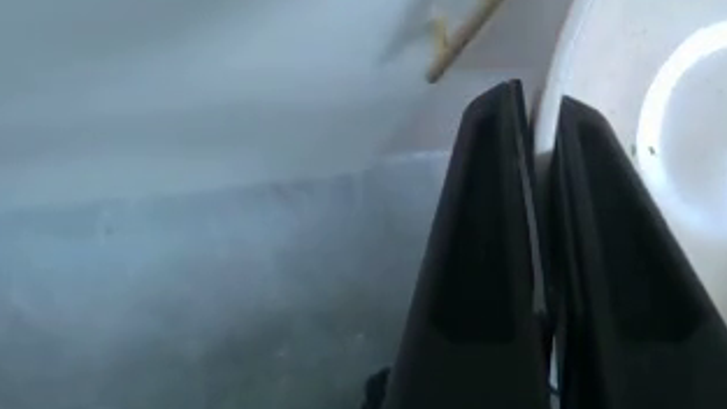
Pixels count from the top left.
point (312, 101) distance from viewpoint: 55.9 cm
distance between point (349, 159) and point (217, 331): 29.5 cm
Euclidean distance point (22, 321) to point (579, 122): 93.7 cm
